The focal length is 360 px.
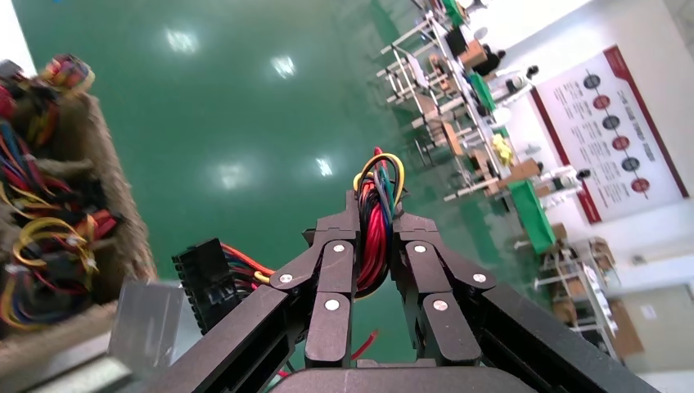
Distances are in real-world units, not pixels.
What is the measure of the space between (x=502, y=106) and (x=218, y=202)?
22.344 feet

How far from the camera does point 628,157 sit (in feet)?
21.710

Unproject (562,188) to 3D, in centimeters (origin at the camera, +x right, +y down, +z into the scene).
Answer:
(356.3, -19.6, 592.2)

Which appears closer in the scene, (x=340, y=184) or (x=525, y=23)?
(x=340, y=184)

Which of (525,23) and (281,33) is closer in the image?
(281,33)

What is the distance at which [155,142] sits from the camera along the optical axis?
5.161 feet

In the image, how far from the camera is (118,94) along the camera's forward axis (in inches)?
59.65

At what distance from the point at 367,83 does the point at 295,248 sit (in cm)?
224.0

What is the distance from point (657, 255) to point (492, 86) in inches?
170.98

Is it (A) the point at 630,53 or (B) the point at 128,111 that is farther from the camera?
(A) the point at 630,53

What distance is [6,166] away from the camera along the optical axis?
350 millimetres

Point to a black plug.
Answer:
[209, 274]

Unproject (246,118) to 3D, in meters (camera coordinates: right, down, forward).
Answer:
(-0.600, -0.482, 2.091)

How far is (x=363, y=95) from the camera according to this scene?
348.2 centimetres

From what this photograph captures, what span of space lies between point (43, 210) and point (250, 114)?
6.058ft

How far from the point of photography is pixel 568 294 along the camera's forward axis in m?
6.241

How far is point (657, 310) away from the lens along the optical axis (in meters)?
6.411

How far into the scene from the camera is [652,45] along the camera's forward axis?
6.257 metres
